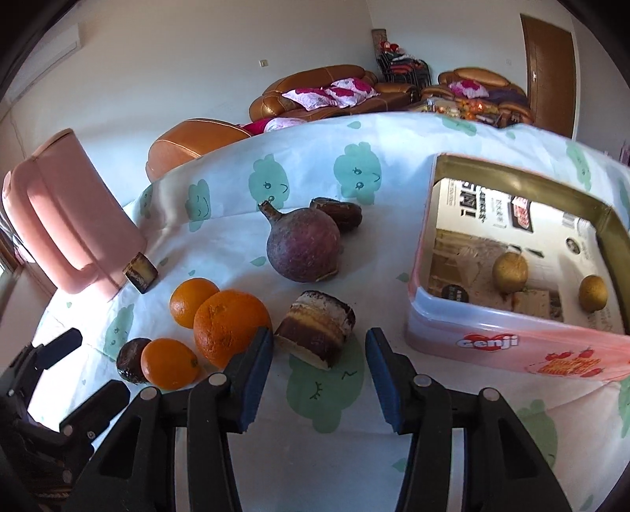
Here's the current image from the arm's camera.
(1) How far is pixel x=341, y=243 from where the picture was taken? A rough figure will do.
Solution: Maybe 18cm.
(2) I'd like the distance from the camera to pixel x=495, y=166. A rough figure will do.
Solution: Looks like 14cm.
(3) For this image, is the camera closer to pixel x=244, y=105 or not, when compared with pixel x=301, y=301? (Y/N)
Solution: N
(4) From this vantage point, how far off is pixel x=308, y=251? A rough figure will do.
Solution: It's 14cm away.
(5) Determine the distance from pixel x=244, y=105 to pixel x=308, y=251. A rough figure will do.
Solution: The distance is about 264cm.
